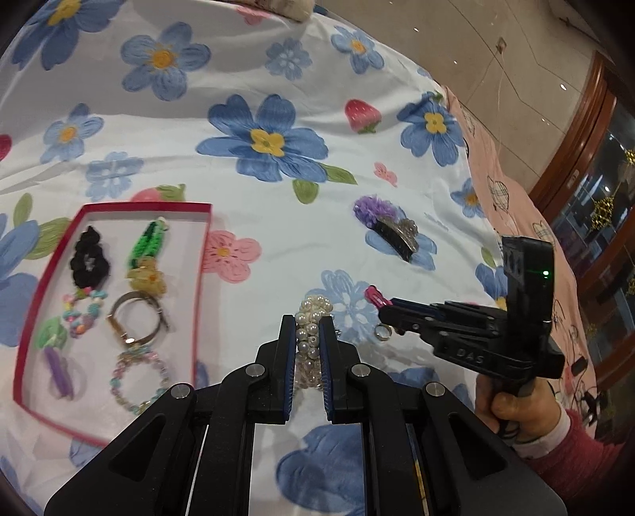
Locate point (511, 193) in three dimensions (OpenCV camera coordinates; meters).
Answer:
(1.051, -0.346, 0.888)

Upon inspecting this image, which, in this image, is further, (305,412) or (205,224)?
(205,224)

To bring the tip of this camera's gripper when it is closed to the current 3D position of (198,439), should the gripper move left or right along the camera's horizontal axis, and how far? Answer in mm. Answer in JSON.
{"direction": "left", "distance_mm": 34}

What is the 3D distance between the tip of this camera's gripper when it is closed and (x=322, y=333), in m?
0.024

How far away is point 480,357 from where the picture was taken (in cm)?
12.7

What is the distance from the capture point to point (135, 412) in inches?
5.58

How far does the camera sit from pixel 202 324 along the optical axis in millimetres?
222

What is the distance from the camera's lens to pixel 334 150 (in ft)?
1.785

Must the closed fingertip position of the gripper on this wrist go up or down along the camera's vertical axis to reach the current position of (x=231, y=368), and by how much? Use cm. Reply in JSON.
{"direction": "down", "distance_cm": 6.3}

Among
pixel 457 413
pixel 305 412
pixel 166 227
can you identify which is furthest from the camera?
pixel 166 227

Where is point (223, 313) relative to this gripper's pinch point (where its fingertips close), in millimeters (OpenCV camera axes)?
(-84, 19, 107)

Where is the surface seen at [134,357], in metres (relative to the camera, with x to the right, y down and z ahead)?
(-0.158, 0.088, 0.172)

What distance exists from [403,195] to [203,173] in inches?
18.35

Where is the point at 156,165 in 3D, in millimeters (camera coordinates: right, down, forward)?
(-247, -158, 329)

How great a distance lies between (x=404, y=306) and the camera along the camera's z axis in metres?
0.218

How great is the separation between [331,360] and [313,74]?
60.7cm

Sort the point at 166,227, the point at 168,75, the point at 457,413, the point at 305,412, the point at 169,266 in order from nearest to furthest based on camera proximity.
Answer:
1. the point at 457,413
2. the point at 305,412
3. the point at 169,266
4. the point at 166,227
5. the point at 168,75

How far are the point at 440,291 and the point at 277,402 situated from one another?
38.1cm

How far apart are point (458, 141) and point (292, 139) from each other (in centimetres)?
52.9

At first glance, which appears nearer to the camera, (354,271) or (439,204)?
(354,271)

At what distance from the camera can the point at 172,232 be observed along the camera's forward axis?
28.3 centimetres

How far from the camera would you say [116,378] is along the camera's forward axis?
0.508 ft

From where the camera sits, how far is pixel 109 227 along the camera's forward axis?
0.831ft

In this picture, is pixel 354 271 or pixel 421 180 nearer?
pixel 354 271

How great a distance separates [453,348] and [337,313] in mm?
155

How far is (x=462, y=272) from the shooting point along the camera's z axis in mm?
434

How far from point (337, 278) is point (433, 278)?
194mm
